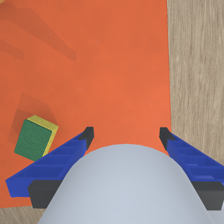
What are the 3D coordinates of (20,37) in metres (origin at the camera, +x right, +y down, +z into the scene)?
(-0.169, -0.140, 0.270)

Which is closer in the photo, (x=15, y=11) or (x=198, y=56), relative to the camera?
(x=15, y=11)

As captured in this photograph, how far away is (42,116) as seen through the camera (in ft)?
1.04

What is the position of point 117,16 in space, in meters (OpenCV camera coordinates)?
(0.011, -0.170, 0.236)

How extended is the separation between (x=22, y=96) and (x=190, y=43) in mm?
1089

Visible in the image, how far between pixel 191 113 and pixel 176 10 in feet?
2.54

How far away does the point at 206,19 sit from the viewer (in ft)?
2.83

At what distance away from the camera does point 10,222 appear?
1.76 m

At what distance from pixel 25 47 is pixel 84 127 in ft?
0.63

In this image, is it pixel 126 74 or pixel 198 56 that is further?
pixel 198 56

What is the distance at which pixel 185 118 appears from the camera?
1.09m

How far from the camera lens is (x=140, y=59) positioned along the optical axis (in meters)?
0.25

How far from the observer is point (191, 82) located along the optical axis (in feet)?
3.28

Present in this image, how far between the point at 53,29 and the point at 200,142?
134.6cm

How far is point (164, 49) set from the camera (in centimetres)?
24.1

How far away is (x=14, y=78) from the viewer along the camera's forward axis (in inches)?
11.68
